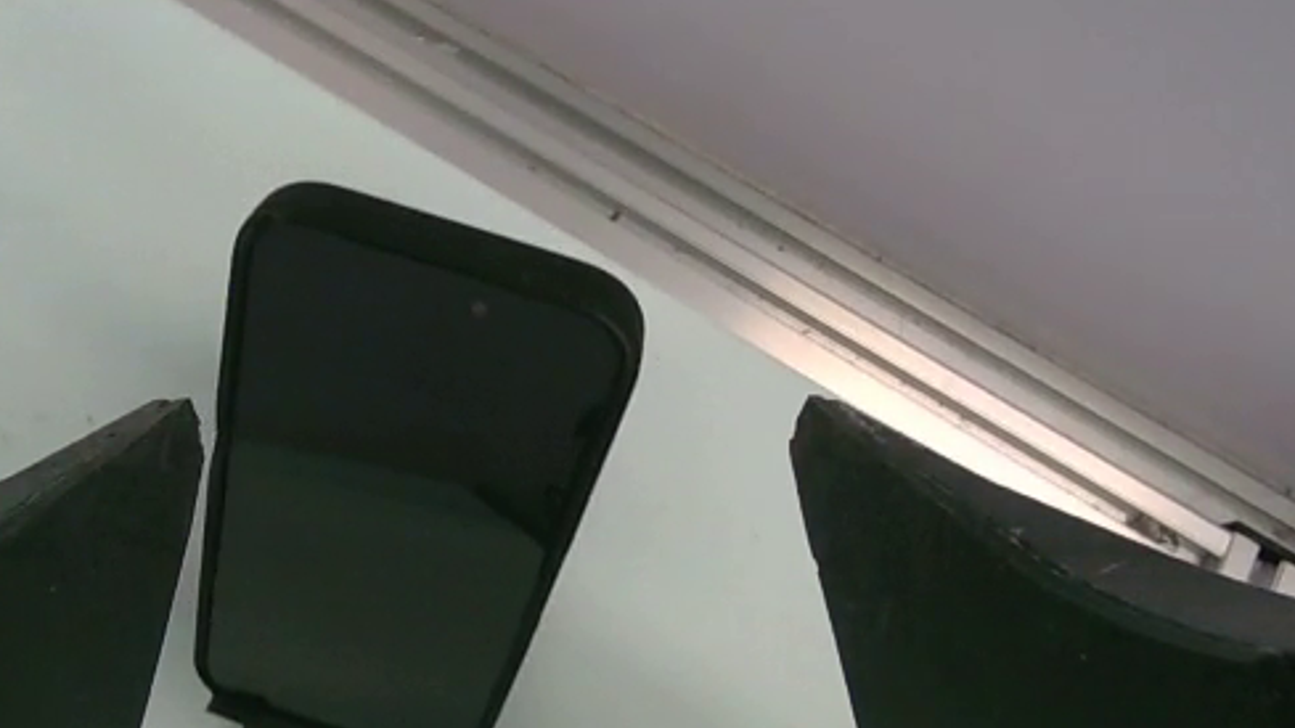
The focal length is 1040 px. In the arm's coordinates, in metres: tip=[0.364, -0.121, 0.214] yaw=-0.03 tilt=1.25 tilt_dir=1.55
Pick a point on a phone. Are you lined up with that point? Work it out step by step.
Phone: pixel (427, 371)
Going straight down, the gripper lands at: (501, 499)
Gap right in the image ≈ -0.013 m
Gap up in the image ≈ 0.020 m
Image right, in the arm's axes = (cos(yaw), sin(yaw)) = (cos(-0.03), sin(-0.03)) = (1.000, -0.030)
Image up, in the arm's axes = (-sin(yaw), cos(yaw)) = (0.030, 1.000)
Move = gap right × image right + gap up × image up = -0.013 × (1.000, -0.030) + 0.020 × (0.030, 1.000) = (-0.012, 0.020) m
New position = tip + move = (0.364, -0.121) + (-0.012, 0.020) = (0.352, -0.101) m
Distance to move = √((-0.012)² + 0.020²) = 0.023 m
Lined up (within 0.02 m)? 0.023 ≥ 0.02, so no
